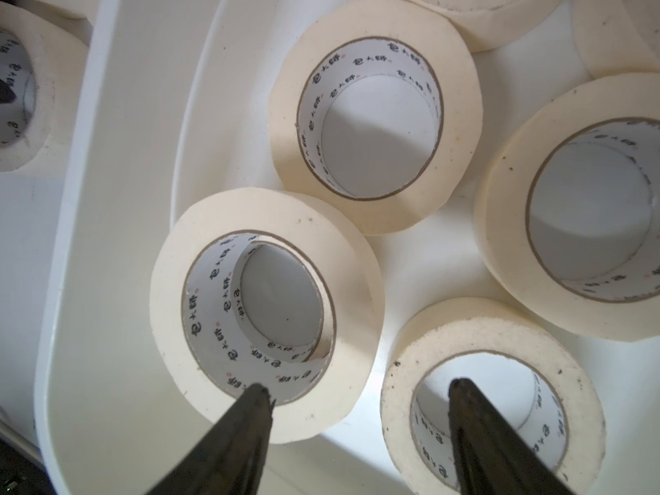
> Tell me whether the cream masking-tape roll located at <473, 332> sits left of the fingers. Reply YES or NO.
NO.
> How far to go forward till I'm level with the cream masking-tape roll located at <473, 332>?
Still 0.053 m.
